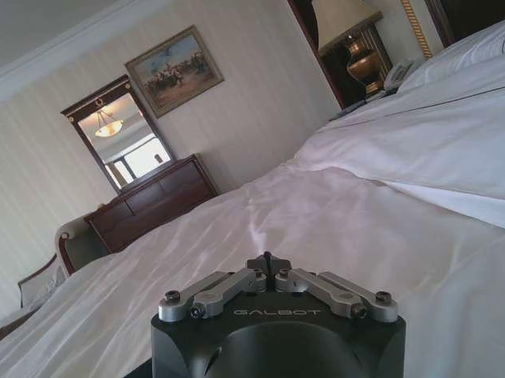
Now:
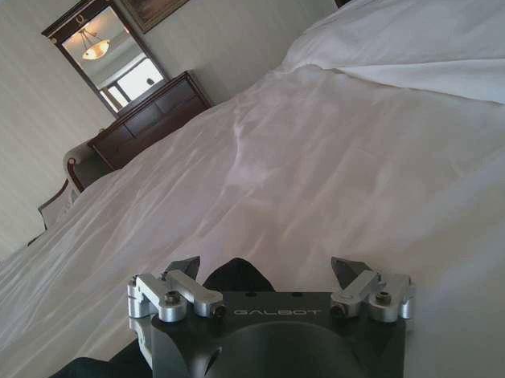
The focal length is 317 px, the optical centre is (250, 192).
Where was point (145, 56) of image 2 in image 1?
[155, 136]
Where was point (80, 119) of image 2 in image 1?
[82, 192]
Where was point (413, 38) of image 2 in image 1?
[504, 165]
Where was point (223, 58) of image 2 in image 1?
[231, 144]
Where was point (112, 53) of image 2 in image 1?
[124, 132]
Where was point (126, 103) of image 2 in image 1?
[131, 178]
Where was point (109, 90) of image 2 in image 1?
[115, 164]
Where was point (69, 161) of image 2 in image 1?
[62, 236]
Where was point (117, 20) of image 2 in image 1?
[133, 104]
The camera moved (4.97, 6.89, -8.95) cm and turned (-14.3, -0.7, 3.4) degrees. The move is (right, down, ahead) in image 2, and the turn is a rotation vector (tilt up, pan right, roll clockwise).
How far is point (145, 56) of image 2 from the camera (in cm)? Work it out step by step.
Match in image 1: (155, 136)
Lens distortion: small
Corrected for the turn = (155, 136) rotated by (14.3, 0.7, -3.4) degrees = (146, 56)
Disparity in x = 146 - 145 = 1 px, too small to triangulate
Estimated depth ≈ 307.6 cm
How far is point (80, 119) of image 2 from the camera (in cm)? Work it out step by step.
Match in image 1: (82, 192)
Lens distortion: small
Corrected for the turn = (82, 192) rotated by (14.3, 0.7, -3.4) degrees = (80, 122)
Disparity in y = 122 - 119 = 3 px, too small to triangulate
Estimated depth ≈ 325.7 cm
